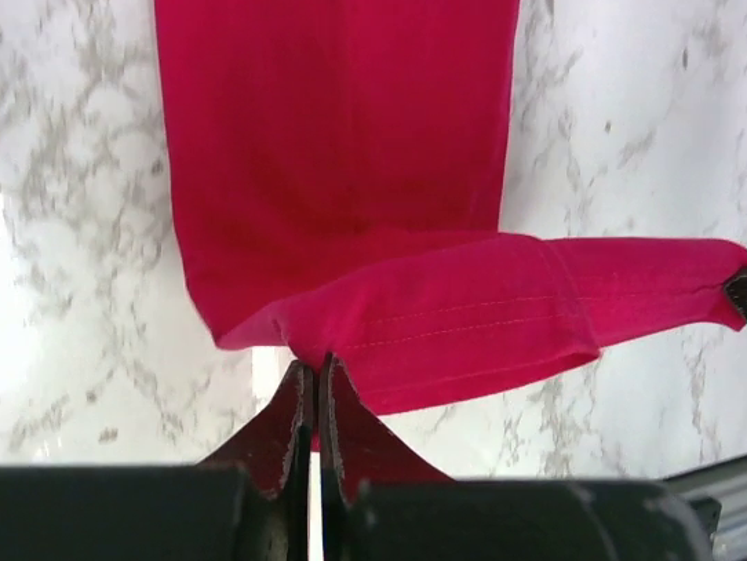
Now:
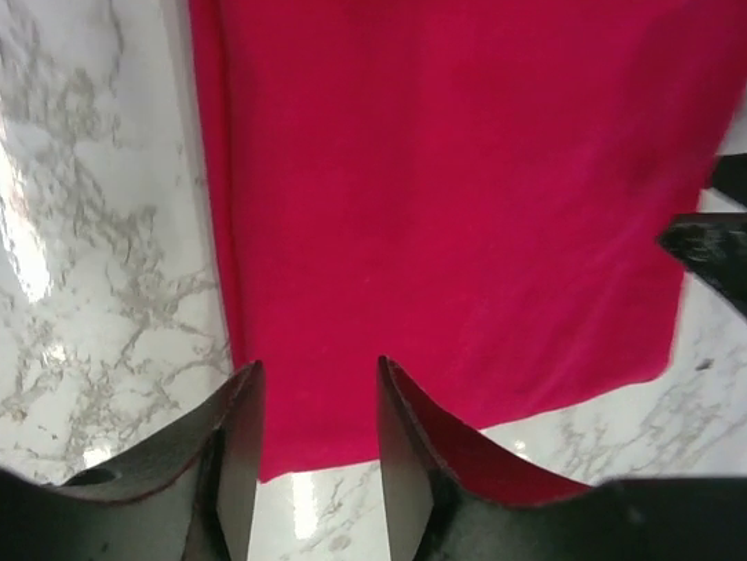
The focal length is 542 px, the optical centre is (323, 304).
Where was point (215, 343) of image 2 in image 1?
[151, 111]
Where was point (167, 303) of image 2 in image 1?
[115, 65]
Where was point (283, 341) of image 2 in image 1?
[201, 101]
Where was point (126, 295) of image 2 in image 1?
[85, 51]
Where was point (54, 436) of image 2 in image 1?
[16, 169]
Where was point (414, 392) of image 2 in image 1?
on the gripper
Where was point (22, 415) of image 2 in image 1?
out of view
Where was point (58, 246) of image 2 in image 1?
out of view
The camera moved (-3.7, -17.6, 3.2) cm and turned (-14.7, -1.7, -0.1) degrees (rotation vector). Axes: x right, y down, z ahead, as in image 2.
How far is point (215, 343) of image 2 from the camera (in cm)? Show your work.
In image 1: (151, 111)
Lens distortion: small
Without the rotation = (151, 111) rotated by (14.7, 1.7, 0.1) degrees = (147, -63)
Parallax in y = -63 - 343 = -406 px
Pixels from centre = -63 - 304 = -367 px
Depth = (focal length * move down - pixels from centre * move ahead) / parallax = (542 * (-17.6) - (-367) * 3.2) / (-406) = (-9539.2 - (-1174.4)) / (-406) = -8364.8 / (-406) = 20.6 cm
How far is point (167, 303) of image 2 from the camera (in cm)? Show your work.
In image 1: (115, 65)
Lens distortion: small
Without the rotation = (115, 65) rotated by (14.7, 1.7, 0.1) degrees = (101, -123)
Parallax in y = -123 - 303 = -426 px
Pixels from centre = -123 - 304 = -427 px
Depth = (focal length * move down - pixels from centre * move ahead) / parallax = (542 * (-17.6) - (-427) * 3.2) / (-426) = (-9539.2 - (-1366.4)) / (-426) = -8172.8 / (-426) = 19.2 cm
